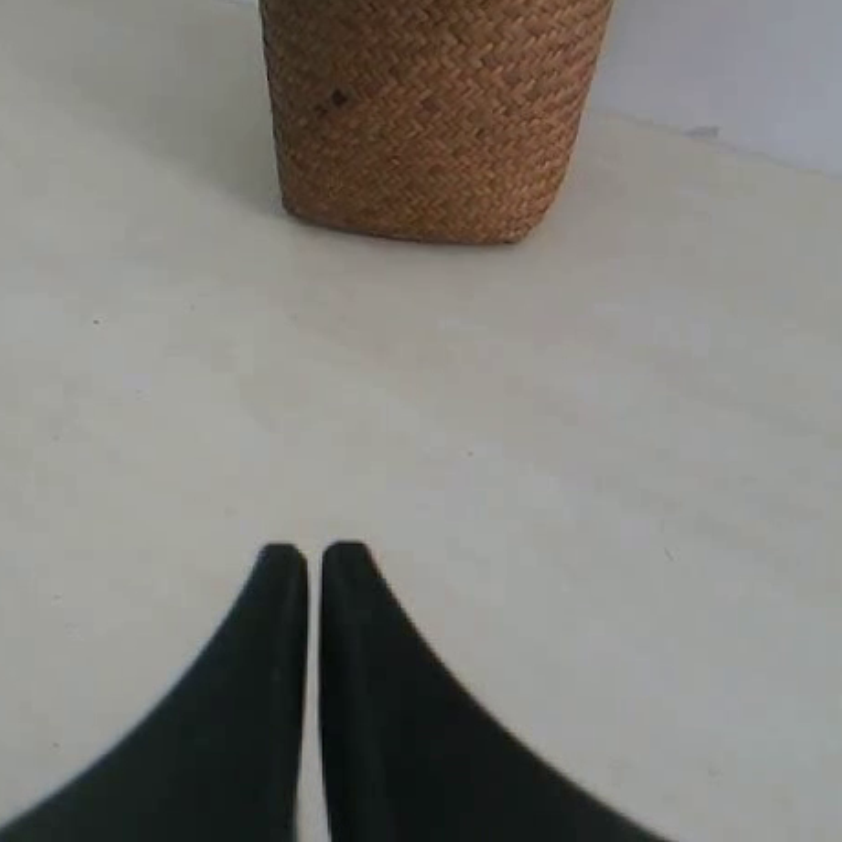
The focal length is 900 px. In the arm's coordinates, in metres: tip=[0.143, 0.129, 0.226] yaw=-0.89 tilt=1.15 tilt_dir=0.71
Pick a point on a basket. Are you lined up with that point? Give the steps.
Basket: pixel (429, 94)
Spot straight below the gripper: below the picture
Error right in the picture ≈ 0.052 m
Error up in the picture ≈ 0.396 m
Picture right, in the arm's axes = (cos(yaw), sin(yaw)) = (cos(-0.89), sin(-0.89)) = (0.629, -0.777)
Picture up, in the arm's axes = (-sin(yaw), cos(yaw)) = (0.777, 0.629)
Move = error right · picture right + error up · picture up = 0.052 · (0.629, -0.777) + 0.396 · (0.777, 0.629) = (0.340, 0.209) m
Goal = tip + move = (0.143, 0.129) + (0.340, 0.209) = (0.483, 0.338) m
Distance to move = √(0.340² + 0.209²) = 0.399 m
Lined up (within 0.02 m)? 0.399 ≥ 0.02, so no
